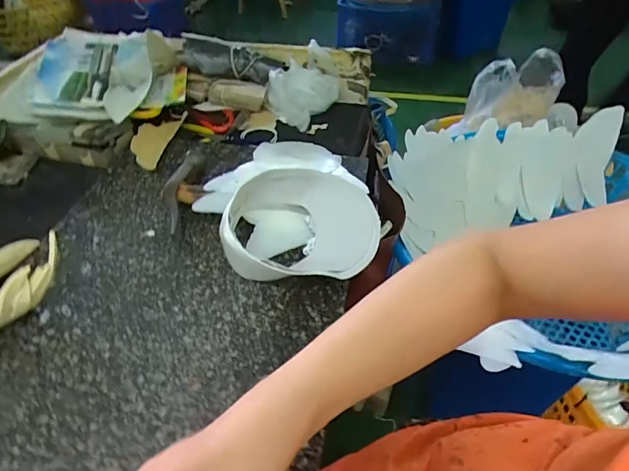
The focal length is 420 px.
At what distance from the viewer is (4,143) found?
24.36 inches

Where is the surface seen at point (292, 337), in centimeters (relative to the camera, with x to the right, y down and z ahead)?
(-2.0, 9.3, 38.6)

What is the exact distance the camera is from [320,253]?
0.437 m

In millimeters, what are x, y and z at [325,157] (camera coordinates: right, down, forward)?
(15, -105, 570)

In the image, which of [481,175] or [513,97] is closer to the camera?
[481,175]

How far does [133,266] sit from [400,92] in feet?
5.683

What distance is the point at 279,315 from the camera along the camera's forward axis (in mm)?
402

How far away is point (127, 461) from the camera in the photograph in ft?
1.033

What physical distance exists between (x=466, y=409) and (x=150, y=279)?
2.126 feet

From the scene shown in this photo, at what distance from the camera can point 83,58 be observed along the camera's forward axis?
2.060 ft

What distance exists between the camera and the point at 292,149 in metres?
0.579

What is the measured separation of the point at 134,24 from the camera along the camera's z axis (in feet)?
7.607

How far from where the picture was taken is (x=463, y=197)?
85.4 cm

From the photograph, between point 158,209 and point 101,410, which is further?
point 158,209

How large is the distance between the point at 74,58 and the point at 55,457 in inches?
21.74

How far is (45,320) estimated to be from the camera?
401 mm

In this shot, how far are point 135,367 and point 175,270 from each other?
0.109m

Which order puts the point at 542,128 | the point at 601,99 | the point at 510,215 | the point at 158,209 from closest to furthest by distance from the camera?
the point at 158,209
the point at 542,128
the point at 510,215
the point at 601,99

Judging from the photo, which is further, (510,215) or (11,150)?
(510,215)

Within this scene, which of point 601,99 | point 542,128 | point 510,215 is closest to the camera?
point 542,128

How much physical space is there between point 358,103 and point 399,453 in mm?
515

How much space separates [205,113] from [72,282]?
1.138ft

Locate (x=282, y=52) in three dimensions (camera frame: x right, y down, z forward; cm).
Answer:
(-4.8, -27.9, 64.7)
